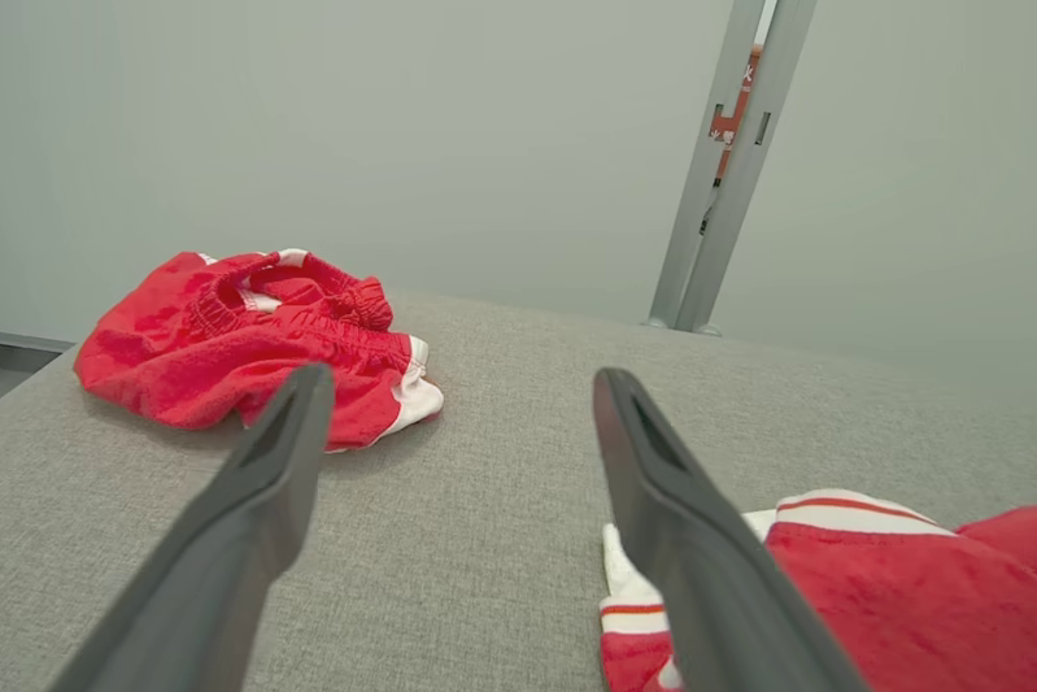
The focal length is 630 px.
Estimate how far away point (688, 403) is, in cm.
37.5
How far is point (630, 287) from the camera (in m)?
0.783
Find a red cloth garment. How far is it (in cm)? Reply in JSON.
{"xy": [191, 352], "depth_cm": 30.8}
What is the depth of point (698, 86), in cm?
66.9
